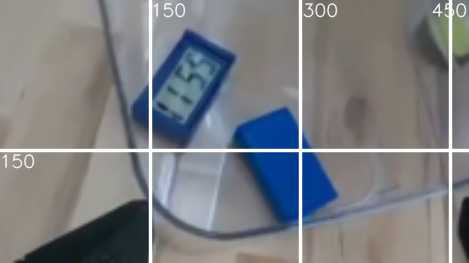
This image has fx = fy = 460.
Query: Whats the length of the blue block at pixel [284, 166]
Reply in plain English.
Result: End to end, the blue block at pixel [284, 166] spans about 6.2 centimeters.
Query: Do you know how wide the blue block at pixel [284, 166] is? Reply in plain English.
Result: The real width of the blue block at pixel [284, 166] is roughly 3.7 centimeters.
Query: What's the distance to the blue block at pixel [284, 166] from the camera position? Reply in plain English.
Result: From the viewpoint of this photo, the blue block at pixel [284, 166] is 25.6 centimeters away.
